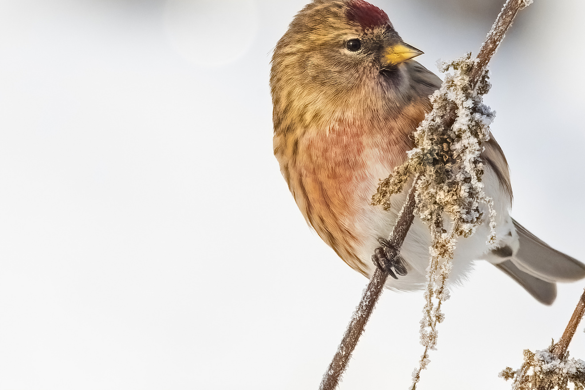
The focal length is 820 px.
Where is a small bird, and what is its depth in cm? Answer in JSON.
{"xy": [369, 139], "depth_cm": 21.0}
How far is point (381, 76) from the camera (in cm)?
21.9
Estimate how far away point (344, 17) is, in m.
0.226
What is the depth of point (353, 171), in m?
0.213
